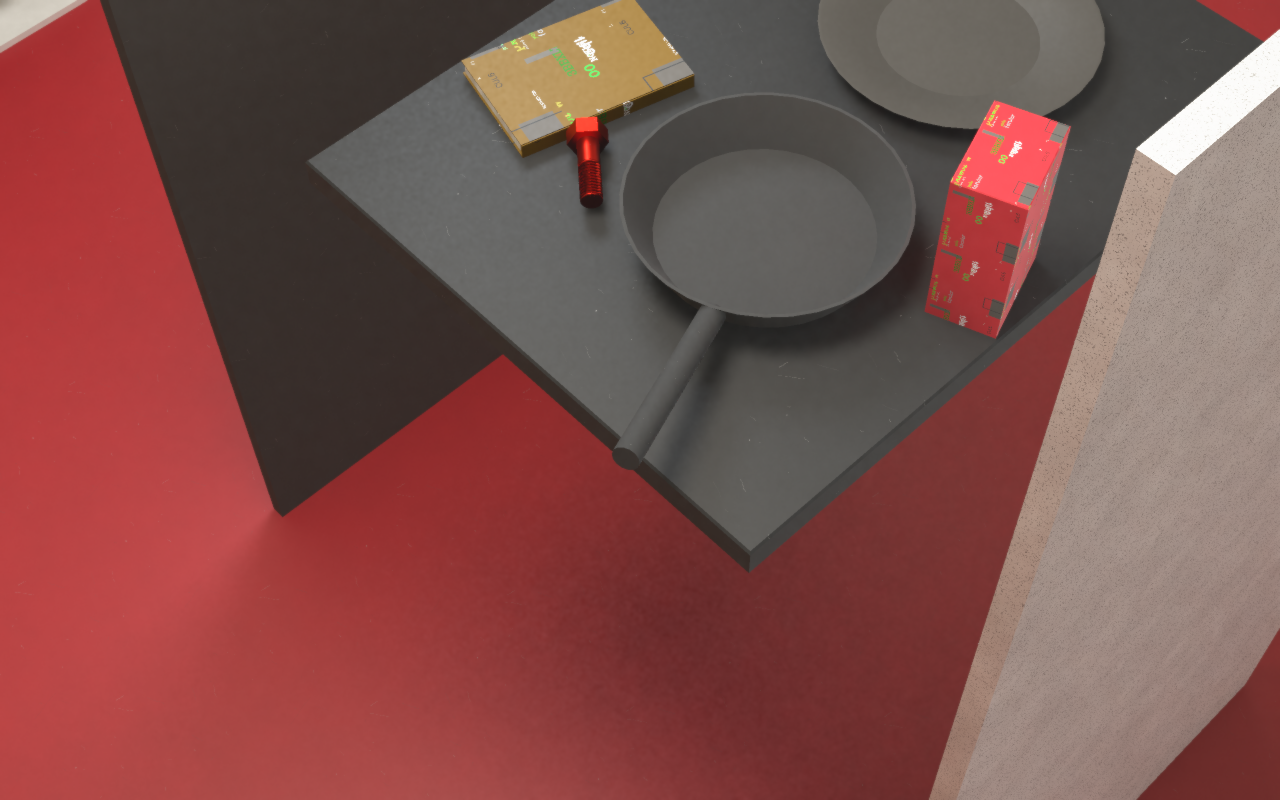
[request] What is the longest dimension of the box (m)? Roughly is fine.
[reply] Approx. 0.2 m
